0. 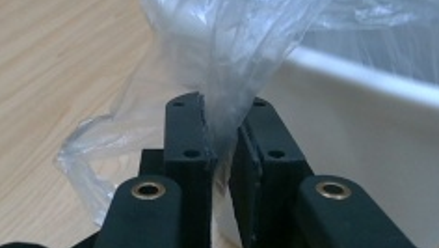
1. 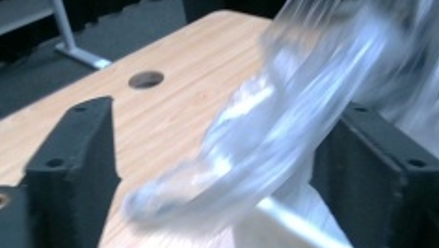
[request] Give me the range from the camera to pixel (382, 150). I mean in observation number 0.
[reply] 126 mm
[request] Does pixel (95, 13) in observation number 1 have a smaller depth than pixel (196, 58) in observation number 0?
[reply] No
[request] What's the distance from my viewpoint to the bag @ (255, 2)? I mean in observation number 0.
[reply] 103 mm
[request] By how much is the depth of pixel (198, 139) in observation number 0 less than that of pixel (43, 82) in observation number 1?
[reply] 1816 mm
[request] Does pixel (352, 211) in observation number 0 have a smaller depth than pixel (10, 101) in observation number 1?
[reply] Yes
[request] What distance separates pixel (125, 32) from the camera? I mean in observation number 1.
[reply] 2307 mm
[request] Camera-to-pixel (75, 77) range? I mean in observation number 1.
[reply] 1926 mm
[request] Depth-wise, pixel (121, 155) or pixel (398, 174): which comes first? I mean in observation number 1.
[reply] Pixel (398, 174)
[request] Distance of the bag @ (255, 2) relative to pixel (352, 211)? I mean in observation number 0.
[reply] 57 mm
